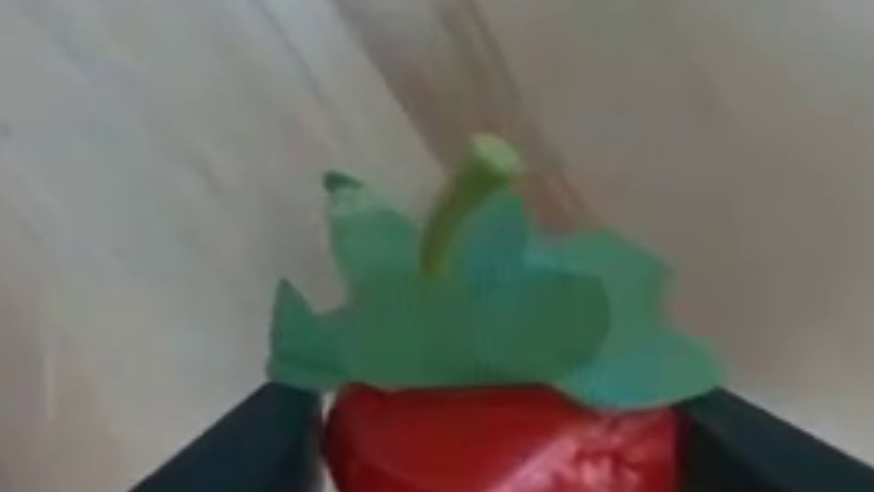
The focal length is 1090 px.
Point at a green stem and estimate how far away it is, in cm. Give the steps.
Location: (493, 167)
Opposite edges: (418, 254), (507, 146)
Span in the image = sqrt((507 - 418)^2 + (254 - 146)^2) = 140 px
True span: about 1.4 cm
Distance from the camera = focal length * true span / span in the image = 1090 * 1.4 / 140 = 10.9 cm
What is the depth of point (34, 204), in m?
0.12
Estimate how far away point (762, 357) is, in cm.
11.1
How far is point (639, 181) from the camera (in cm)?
10.8
